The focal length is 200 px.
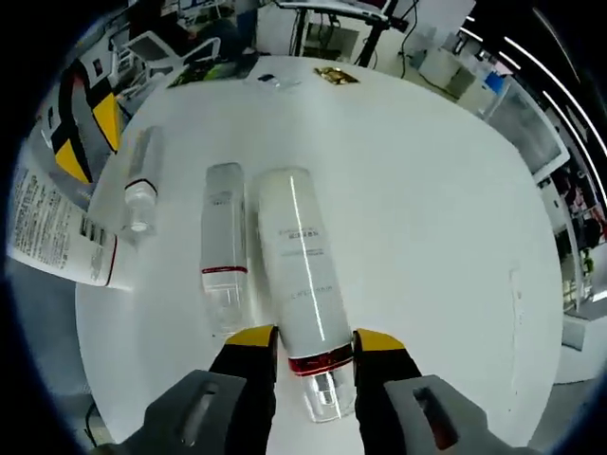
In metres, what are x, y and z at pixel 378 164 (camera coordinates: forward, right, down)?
(0.198, 0.067, -0.077)

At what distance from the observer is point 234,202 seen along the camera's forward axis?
0.123 metres

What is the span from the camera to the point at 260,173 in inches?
6.57

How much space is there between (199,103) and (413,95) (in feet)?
1.272

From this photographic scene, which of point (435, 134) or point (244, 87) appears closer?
point (244, 87)

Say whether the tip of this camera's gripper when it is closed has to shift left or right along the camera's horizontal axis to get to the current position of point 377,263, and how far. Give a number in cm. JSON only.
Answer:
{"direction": "right", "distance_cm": 3.9}

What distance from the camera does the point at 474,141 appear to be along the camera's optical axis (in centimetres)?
29.8

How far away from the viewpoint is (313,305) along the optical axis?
102mm

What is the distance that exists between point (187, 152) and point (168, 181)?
38 millimetres

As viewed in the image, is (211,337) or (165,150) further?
(165,150)

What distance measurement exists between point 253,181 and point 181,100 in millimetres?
207

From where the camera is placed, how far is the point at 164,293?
0.118 meters

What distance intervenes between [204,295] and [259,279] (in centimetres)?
4.4

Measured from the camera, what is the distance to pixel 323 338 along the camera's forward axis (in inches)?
3.80

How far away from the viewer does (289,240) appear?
0.110m

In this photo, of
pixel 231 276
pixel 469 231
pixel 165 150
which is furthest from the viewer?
pixel 469 231

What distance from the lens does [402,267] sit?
163mm

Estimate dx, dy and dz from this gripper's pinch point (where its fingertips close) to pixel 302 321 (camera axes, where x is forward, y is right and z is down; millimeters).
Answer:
(-30, -19, -11)

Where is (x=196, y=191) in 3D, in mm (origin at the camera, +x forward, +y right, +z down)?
(150, -105, -39)

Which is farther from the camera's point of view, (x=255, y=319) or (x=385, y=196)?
(x=385, y=196)

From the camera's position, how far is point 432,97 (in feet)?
1.063

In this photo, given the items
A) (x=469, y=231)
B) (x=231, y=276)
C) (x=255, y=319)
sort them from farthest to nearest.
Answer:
(x=469, y=231), (x=255, y=319), (x=231, y=276)

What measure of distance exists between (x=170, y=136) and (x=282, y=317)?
230 millimetres

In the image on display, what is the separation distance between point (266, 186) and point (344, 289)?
93 mm

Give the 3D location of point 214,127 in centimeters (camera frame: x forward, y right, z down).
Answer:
(17.8, -11.2, -12.1)

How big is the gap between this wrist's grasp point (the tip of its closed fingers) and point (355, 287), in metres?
0.033

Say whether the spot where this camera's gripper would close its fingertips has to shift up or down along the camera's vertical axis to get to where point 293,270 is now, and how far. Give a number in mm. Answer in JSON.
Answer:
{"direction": "up", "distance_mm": 37}
